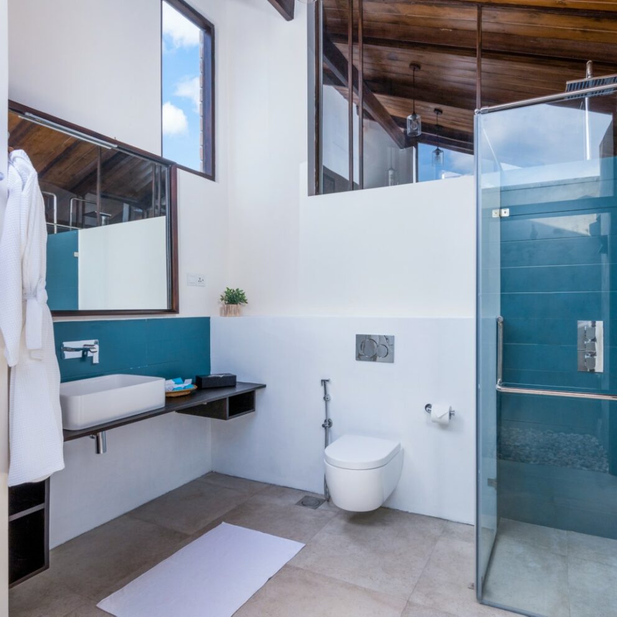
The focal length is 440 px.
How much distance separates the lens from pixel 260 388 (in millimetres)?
3146

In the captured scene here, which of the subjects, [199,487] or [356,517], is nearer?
[356,517]

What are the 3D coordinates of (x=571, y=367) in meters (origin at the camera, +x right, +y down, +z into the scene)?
(1.42, 0.32, 2.40)

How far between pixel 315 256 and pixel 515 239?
130cm

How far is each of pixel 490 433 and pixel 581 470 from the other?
2.06ft

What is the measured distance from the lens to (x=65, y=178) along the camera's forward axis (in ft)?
7.84

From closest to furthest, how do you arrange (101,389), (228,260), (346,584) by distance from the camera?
(346,584) < (101,389) < (228,260)

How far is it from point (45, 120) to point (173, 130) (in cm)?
101

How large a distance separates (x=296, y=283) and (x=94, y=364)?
1445mm

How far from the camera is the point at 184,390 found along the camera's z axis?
111 inches

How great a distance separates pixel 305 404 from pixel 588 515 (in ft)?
5.63

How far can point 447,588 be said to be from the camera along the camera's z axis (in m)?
1.98

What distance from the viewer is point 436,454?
263cm

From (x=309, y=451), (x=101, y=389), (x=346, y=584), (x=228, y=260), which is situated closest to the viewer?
(x=346, y=584)

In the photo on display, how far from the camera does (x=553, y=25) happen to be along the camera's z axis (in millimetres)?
2549

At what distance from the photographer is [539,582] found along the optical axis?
78.2 inches

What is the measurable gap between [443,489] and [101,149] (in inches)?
111

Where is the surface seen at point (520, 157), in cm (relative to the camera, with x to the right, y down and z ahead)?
(116, -83, 243)

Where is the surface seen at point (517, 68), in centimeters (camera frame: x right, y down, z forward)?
(131, -151, 279)

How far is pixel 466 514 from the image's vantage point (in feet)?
8.42

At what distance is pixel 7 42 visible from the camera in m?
1.70

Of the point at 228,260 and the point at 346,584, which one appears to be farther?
the point at 228,260

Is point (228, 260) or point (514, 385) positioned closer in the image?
point (514, 385)
